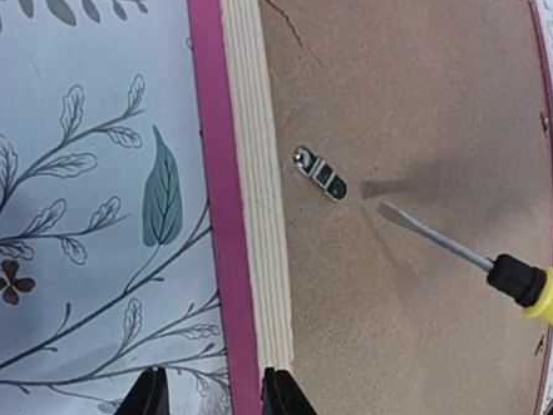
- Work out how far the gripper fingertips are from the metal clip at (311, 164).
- 3.1 inches
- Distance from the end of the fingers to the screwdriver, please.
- 4.4 inches
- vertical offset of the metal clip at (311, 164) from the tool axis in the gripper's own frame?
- up: 1.2 inches
